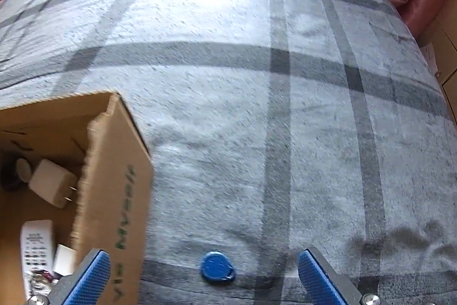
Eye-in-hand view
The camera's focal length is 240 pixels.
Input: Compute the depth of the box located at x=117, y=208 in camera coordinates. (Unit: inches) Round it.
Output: 6in
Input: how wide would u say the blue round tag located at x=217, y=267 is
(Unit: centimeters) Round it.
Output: 3cm
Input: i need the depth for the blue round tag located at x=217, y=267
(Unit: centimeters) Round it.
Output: 21cm
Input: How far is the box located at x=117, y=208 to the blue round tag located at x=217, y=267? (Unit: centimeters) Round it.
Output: 11cm
